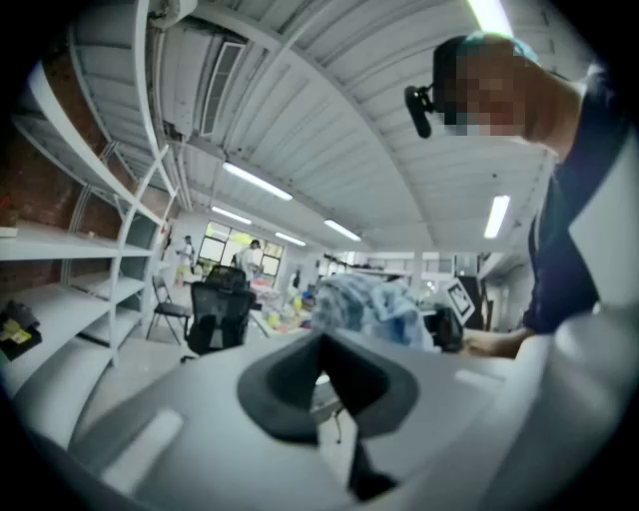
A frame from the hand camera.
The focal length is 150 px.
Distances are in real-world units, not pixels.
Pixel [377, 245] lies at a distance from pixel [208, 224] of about 5.43 m.
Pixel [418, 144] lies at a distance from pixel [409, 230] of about 2.25 m.
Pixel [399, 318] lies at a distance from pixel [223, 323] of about 1.37 m.
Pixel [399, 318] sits 0.11 m from the camera.
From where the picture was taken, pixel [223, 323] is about 1.05 m away.
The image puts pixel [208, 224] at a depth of 4.16 m.
